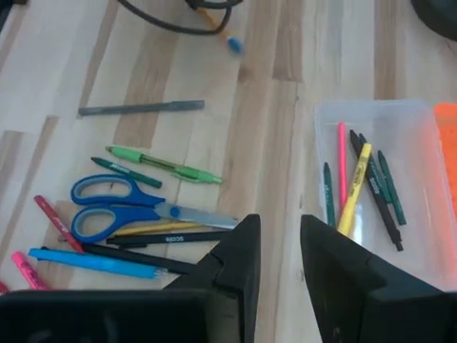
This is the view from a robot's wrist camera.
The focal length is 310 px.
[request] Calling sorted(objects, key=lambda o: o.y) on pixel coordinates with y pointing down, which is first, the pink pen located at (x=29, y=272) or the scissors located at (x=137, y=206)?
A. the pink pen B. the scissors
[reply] B.
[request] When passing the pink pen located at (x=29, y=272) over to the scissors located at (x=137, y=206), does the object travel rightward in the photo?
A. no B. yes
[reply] B.
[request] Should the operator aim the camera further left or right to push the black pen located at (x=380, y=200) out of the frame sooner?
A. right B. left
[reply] B.
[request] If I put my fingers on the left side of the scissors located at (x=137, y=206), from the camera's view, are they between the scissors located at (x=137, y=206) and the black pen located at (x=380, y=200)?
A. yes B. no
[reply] B.
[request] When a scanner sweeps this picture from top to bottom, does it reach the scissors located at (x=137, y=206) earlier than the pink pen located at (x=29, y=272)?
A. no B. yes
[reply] B.
